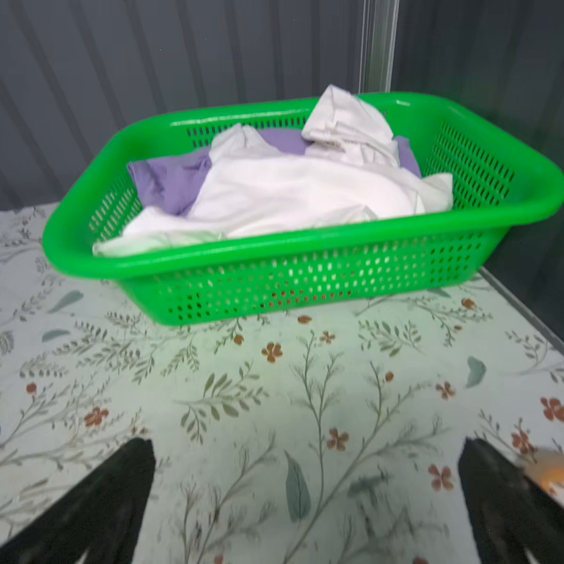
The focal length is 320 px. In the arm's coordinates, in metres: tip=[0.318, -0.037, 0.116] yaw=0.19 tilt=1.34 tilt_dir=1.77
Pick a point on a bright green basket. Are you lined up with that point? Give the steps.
Bright green basket: pixel (284, 271)
Where the gripper would land if lowered straight down: (310, 550)
Offset right in the picture ≈ -0.016 m
Offset up in the picture ≈ 0.136 m
Picture right, in the arm's axes = (cos(yaw), sin(yaw)) = (cos(0.19), sin(0.19)) = (0.982, 0.189)
Picture up, in the arm's axes = (-sin(yaw), cos(yaw)) = (-0.189, 0.982)
Move = offset right * picture right + offset up * picture up = -0.016 * (0.982, 0.189) + 0.136 * (-0.189, 0.982) = (-0.041, 0.131) m
Goal = tip + move = (0.318, -0.037) + (-0.041, 0.131) = (0.277, 0.094) m
Distance to move = sqrt((-0.041)^2 + 0.131^2) = 0.137 m
Lined up (within 0.02 m)? 0.137 >= 0.02, so no
